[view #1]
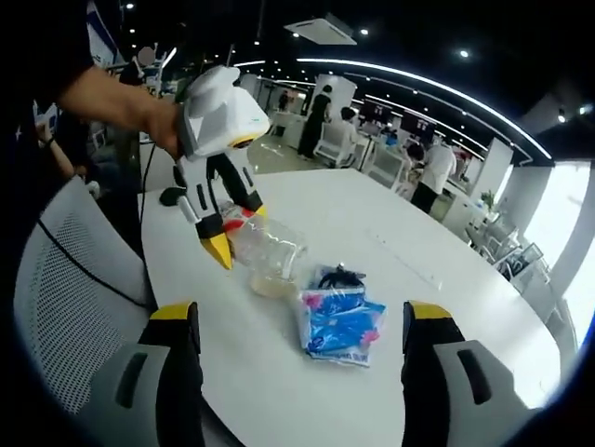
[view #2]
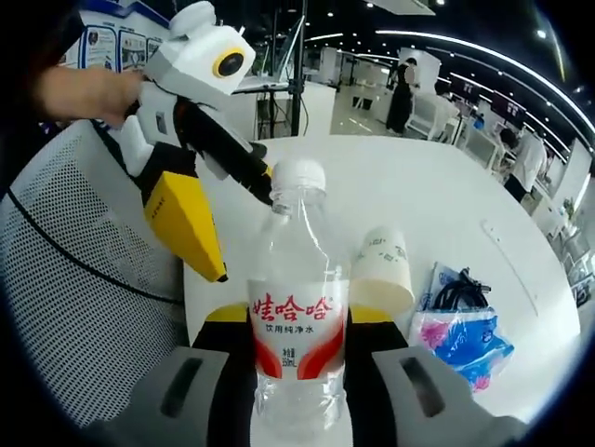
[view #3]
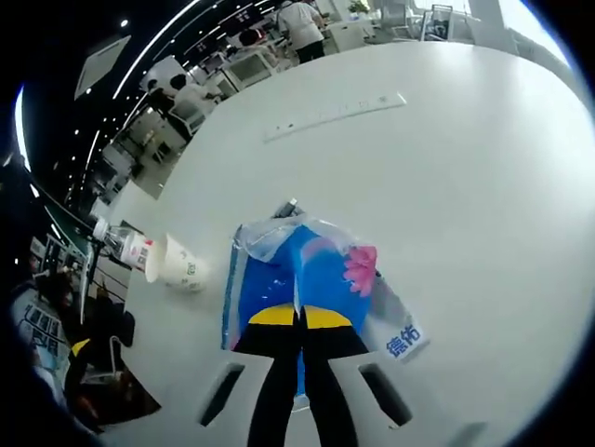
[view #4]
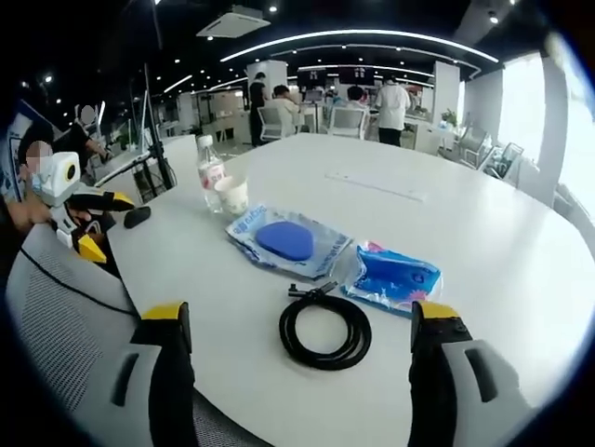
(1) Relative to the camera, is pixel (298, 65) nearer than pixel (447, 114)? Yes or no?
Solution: No
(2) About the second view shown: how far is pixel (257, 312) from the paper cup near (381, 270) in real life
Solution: ~12.1cm
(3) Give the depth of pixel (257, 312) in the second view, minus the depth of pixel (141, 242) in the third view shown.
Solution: -14.6cm
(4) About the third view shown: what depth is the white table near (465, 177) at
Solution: ~17.3cm
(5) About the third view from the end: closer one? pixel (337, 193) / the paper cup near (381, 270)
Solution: The paper cup near (381, 270)
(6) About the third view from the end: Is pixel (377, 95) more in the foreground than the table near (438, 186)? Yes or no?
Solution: No
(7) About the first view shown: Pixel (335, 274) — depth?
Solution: ~37.5cm
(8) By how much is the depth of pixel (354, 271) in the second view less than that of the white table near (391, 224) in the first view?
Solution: 51.4cm
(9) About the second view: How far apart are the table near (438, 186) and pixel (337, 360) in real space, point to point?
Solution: ~49.0cm
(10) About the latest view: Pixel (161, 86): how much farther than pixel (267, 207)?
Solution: ~323.9cm
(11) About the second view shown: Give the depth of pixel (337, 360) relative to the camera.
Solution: ~7.4cm
